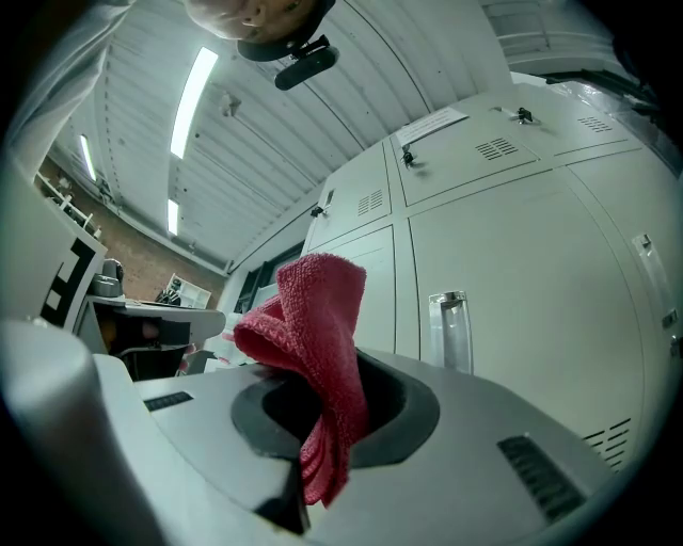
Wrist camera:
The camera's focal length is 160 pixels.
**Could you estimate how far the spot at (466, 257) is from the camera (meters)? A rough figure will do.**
0.17

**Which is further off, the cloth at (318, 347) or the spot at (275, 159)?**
spot at (275, 159)

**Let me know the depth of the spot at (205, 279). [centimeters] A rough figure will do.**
347

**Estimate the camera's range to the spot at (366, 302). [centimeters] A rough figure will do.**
24

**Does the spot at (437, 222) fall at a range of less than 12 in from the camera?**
Yes.

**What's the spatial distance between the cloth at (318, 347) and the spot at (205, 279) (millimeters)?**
4925

